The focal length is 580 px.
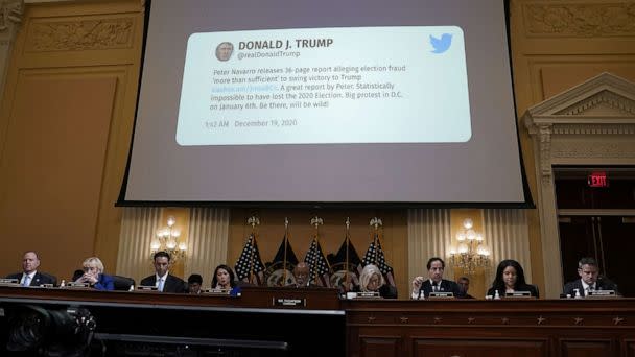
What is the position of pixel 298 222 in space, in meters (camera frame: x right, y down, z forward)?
(-0.25, 0.58, 7.54)

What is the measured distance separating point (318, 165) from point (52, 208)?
3863mm

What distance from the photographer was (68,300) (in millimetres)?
4793

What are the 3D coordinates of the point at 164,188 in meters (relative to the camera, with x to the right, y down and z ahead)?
(-1.94, 0.13, 7.31)

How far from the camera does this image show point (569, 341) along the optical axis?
4.31 meters

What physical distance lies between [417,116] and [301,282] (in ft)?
8.28

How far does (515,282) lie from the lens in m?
5.20

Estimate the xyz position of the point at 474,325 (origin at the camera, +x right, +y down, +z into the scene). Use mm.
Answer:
(1213, 1133, 4457)

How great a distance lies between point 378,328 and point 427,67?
3917mm

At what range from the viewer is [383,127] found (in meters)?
7.09

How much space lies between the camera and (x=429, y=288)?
572 centimetres

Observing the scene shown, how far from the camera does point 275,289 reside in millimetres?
4418

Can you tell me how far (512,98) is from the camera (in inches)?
284

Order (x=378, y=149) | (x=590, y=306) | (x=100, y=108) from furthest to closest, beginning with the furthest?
(x=100, y=108)
(x=378, y=149)
(x=590, y=306)

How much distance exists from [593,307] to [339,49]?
14.6 feet

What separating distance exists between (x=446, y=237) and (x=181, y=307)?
383 cm

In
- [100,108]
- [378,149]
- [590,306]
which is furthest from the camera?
[100,108]

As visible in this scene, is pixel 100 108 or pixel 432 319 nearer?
pixel 432 319

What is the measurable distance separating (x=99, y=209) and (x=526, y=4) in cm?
664

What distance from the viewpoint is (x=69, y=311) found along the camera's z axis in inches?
68.0

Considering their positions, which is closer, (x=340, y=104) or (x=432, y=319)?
(x=432, y=319)

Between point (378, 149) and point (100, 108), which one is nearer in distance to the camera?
point (378, 149)

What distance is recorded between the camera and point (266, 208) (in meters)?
7.41
